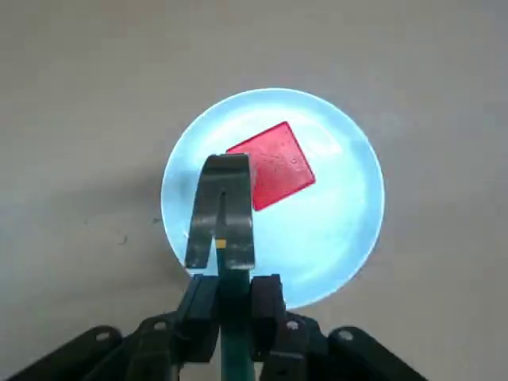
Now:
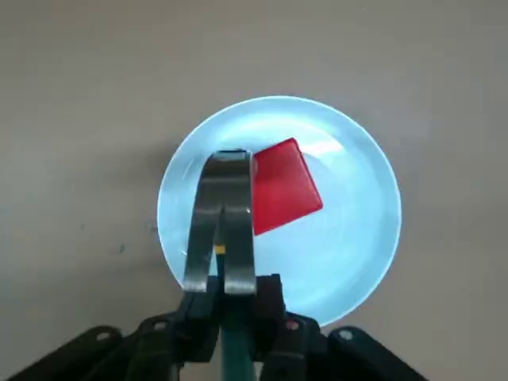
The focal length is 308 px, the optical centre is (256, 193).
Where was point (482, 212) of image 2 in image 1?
[457, 192]
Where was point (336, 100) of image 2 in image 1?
[322, 93]
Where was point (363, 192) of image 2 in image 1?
[350, 176]
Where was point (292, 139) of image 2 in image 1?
[285, 122]
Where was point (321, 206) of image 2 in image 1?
[314, 181]
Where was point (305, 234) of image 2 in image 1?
[298, 217]
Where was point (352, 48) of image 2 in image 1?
[336, 47]
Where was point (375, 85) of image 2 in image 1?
[357, 79]
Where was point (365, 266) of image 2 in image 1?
[355, 244]
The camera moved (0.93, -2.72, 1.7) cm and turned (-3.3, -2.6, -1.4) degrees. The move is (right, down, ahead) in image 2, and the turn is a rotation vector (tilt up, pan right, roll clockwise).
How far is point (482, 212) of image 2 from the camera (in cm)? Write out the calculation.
Match in image 1: (457, 192)
Lens distortion: small
With the camera's turn undone = (457, 192) rotated by (3.3, 2.6, 1.4) degrees = (478, 179)
Parallax in y = 179 - 212 = -33 px
Pixels from centre = 179 - 193 = -14 px
Depth = (focal length * move down - pixels from centre * move ahead) / parallax = (308 * (-2.72) - (-14) * 1.7) / (-33) = (-837.76 - (-23.8)) / (-33) = -813.96 / (-33) = 24.7 cm
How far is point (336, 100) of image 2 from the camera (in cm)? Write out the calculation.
Match in image 1: (322, 93)
Lens distortion: small
With the camera's turn undone = (322, 93) rotated by (3.3, 2.6, 1.4) degrees = (341, 74)
Parallax in y = 74 - 100 = -26 px
Pixels from centre = 74 - 193 = -119 px
Depth = (focal length * move down - pixels from centre * move ahead) / parallax = (308 * (-2.72) - (-119) * 1.7) / (-26) = (-837.76 - (-202.3)) / (-26) = -635.46 / (-26) = 24.4 cm
